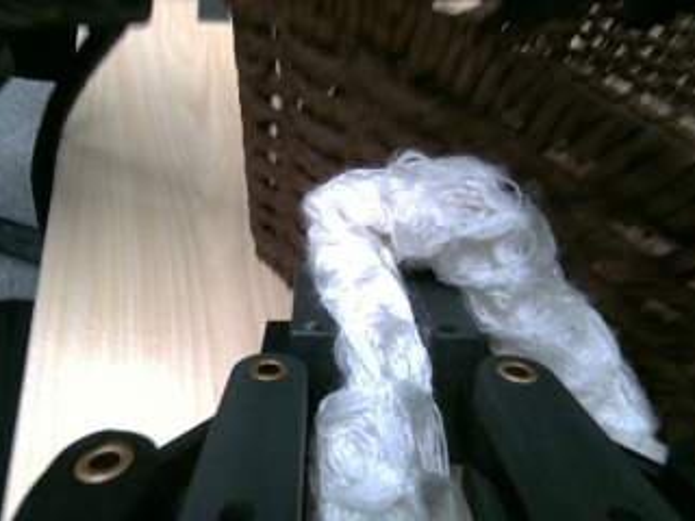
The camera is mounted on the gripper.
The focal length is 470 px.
Pick the farther one: the point at [224, 357] or the white knitted cloth seen at [402, 315].
=> point at [224, 357]
Can you tell if the point at [289, 103] is closer to the camera than the point at [31, 287]?
=> Yes.
Between the point at [402, 224] and the point at [18, 196], which is at greater depth?
=> point at [18, 196]
What's the z-distance of the point at [342, 376] from the camera? (Unit: centimetres) Number only.
=> 7.6
Estimate the distance from the camera to the point at [287, 413]. (Unit: centimetres) Number only.
=> 6.2
How far does the white knitted cloth seen at [402, 315] sit from the point at [342, 376]? (Unit: centimetres) Number only.
=> 1.4
